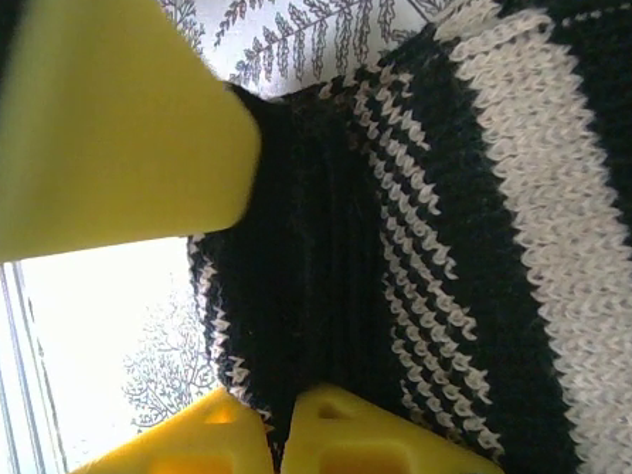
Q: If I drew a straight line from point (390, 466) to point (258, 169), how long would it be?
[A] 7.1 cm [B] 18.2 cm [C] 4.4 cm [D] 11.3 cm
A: C
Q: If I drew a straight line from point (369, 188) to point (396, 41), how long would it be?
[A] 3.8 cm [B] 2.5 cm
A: B
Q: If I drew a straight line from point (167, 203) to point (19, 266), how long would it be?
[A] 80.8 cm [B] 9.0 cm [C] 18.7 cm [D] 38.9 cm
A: C
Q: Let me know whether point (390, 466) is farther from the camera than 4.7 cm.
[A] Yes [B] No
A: A
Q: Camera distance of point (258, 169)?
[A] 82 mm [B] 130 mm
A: A
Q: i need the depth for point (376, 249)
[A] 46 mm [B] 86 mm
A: B
